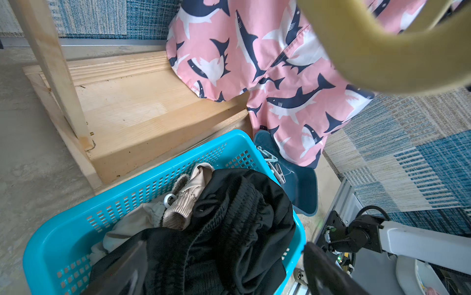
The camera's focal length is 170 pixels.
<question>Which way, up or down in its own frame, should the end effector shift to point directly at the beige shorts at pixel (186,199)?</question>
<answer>down</answer>
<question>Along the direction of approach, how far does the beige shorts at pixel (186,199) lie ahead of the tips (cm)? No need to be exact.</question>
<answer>about 12 centimeters</answer>
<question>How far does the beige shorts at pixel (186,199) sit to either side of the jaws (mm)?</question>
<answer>62 millimeters left</answer>
